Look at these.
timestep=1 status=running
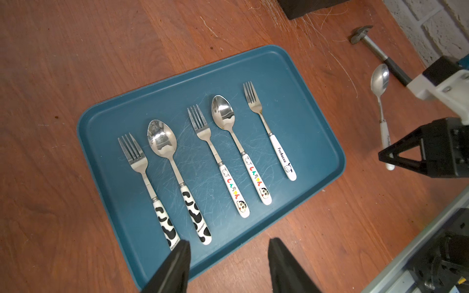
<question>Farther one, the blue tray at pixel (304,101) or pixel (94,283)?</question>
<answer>blue tray at pixel (304,101)</answer>
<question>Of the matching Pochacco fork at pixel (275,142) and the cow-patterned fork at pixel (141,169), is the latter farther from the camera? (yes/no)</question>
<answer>no</answer>
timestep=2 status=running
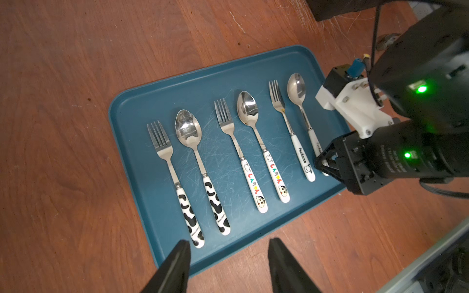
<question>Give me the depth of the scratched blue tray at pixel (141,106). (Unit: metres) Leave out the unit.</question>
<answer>0.255</answer>
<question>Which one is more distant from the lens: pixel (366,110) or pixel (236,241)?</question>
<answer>pixel (236,241)</answer>
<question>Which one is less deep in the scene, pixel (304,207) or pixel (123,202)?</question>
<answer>pixel (123,202)</answer>
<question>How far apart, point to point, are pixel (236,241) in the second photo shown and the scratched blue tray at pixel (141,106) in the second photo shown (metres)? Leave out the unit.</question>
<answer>0.239</answer>
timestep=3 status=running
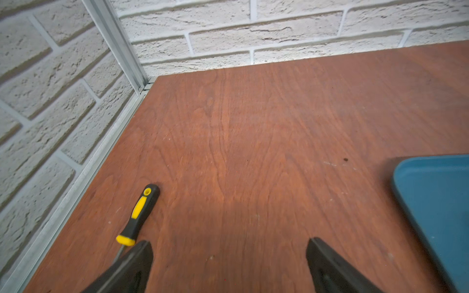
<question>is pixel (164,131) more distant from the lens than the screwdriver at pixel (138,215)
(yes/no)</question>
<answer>yes</answer>
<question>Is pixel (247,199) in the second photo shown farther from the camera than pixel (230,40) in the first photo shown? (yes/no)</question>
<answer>no</answer>
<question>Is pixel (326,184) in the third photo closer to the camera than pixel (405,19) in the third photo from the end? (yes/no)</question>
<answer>yes</answer>
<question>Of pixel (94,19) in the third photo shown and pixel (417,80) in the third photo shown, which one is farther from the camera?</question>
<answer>pixel (94,19) in the third photo shown</answer>
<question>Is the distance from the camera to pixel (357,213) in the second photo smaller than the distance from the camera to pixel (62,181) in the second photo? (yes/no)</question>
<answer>no</answer>
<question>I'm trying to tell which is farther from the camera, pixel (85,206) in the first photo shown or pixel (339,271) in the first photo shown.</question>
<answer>pixel (339,271) in the first photo shown</answer>
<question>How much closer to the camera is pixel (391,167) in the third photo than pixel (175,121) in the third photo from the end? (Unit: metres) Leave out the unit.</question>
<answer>0.086</answer>
